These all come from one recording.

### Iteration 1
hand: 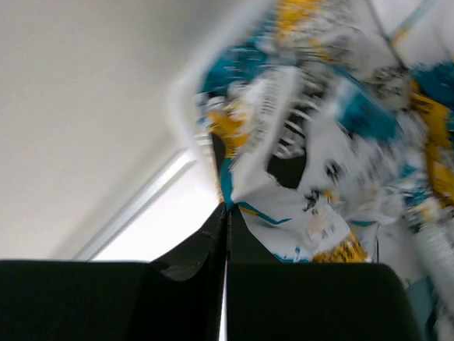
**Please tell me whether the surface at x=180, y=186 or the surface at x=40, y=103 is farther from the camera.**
surface at x=180, y=186

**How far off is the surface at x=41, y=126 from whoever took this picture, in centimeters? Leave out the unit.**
25.3


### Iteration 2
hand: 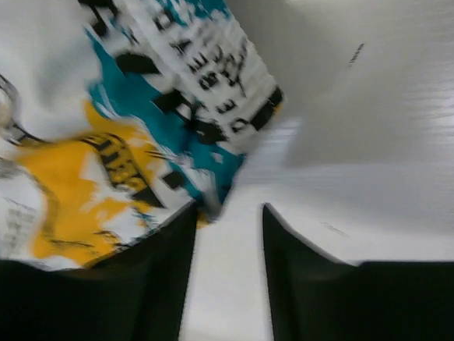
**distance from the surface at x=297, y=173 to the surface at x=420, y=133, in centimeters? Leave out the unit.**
5.9

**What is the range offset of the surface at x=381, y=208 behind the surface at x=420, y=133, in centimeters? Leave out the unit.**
2.9


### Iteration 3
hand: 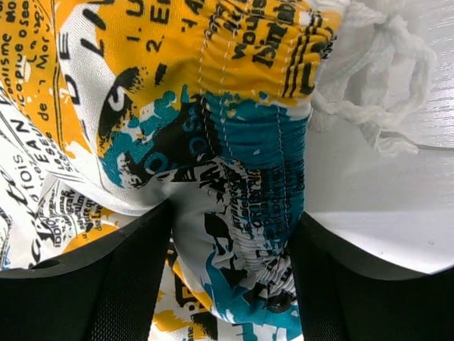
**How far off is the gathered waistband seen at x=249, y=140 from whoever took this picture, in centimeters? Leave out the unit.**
8.8

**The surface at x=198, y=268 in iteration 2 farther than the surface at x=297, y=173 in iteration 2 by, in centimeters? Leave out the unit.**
9.3

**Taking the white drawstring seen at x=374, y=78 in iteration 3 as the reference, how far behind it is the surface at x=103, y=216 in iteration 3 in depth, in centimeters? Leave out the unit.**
4.6

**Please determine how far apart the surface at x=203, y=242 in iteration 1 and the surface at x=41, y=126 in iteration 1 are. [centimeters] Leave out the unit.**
22.1

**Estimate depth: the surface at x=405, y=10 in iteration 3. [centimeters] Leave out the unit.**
8.2

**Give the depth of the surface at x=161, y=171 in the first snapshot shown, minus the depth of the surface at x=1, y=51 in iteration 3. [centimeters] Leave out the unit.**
34.3

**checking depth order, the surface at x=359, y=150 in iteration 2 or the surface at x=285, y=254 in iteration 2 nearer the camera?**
surface at x=285, y=254 in iteration 2

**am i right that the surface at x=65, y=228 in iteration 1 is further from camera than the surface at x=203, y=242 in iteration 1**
yes

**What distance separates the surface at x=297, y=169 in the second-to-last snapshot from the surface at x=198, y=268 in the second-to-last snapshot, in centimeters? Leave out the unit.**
13.8

